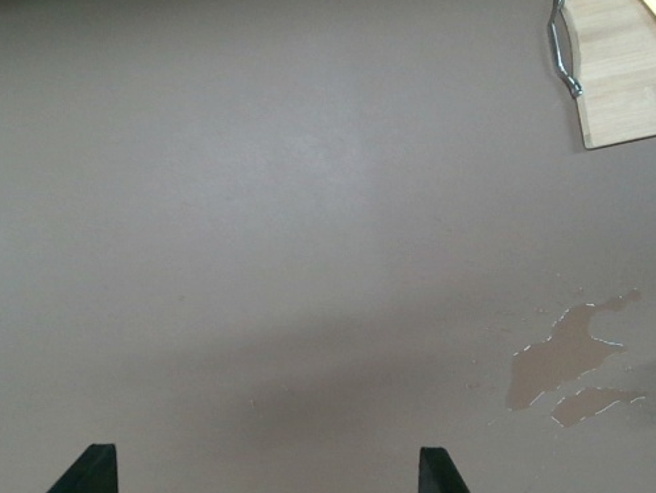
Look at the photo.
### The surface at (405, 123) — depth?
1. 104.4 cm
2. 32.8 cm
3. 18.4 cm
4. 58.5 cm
4. 58.5 cm

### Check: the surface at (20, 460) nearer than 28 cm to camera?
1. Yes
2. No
2. No

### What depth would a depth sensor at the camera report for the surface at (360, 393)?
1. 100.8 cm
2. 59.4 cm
2. 59.4 cm

